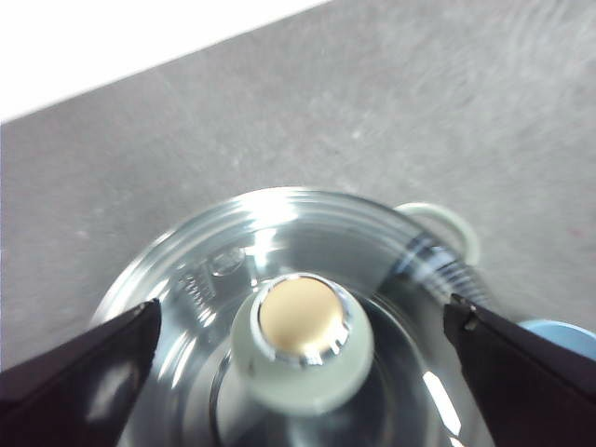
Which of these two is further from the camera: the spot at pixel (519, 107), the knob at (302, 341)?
the spot at pixel (519, 107)
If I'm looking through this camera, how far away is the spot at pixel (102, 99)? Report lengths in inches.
22.5 inches
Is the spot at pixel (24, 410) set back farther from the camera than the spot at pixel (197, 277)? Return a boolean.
false
